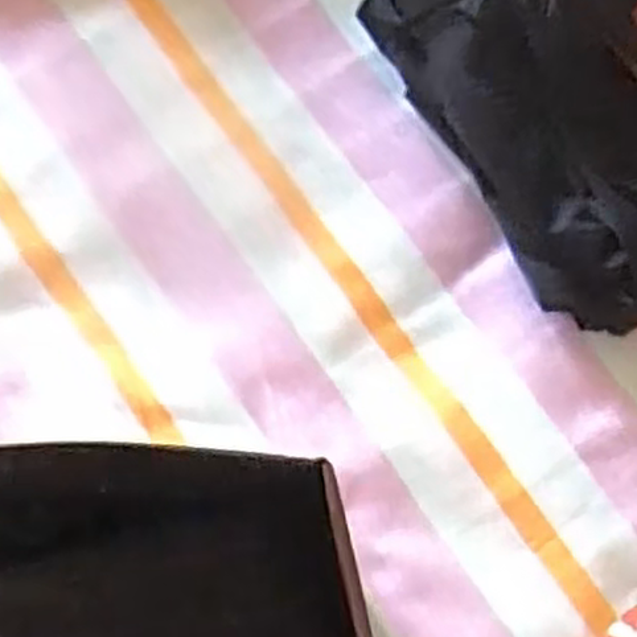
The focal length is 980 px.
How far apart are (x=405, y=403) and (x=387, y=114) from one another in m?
0.214

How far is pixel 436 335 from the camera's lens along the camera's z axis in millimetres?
658

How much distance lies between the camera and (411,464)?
0.627 metres

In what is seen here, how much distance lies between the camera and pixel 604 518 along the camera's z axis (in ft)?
1.999

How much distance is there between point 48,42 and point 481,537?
456mm

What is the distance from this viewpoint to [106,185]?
684mm

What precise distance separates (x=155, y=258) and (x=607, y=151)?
0.987ft

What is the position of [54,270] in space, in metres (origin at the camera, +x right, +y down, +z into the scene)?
(-0.177, -0.031, 0.666)

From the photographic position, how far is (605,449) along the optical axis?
2.057ft

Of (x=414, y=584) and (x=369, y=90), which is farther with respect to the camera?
(x=369, y=90)

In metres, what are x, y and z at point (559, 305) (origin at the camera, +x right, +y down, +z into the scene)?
(0.159, -0.008, 0.643)

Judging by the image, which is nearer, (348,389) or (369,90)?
(348,389)

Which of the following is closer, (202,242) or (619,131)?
(619,131)

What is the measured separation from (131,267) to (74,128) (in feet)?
0.360

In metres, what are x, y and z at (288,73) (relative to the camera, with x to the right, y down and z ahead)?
(-0.021, -0.178, 0.732)

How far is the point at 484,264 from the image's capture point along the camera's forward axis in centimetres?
67.7

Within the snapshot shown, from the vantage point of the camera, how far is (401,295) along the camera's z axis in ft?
2.199

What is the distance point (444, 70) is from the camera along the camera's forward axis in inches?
25.73

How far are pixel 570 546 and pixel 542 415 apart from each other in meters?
0.086

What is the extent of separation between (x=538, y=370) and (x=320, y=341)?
5.74 inches

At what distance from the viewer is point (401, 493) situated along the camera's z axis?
620 millimetres
